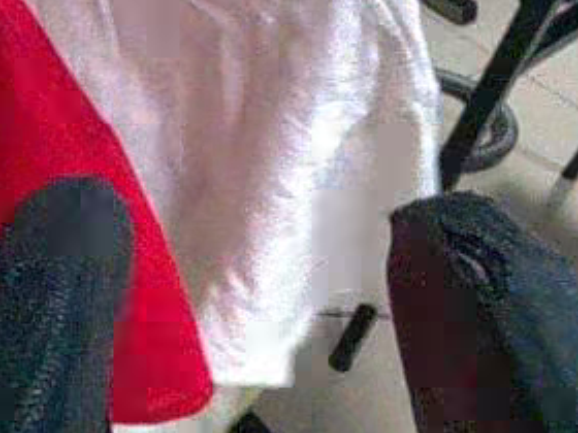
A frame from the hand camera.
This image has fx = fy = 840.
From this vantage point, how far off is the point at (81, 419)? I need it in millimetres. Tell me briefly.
The depth of the point at (81, 419) is 69 mm.
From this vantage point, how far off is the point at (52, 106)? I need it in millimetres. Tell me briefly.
The depth of the point at (52, 106) is 230 mm.
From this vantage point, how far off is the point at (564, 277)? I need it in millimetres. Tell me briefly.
The depth of the point at (564, 277) is 80 mm.
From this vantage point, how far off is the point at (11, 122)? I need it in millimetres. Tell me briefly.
The depth of the point at (11, 122) is 230 mm.
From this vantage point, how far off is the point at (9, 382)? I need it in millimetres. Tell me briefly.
The depth of the point at (9, 382) is 63 mm.
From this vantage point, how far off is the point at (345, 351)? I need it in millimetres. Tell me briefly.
The depth of the point at (345, 351) is 1125 mm.
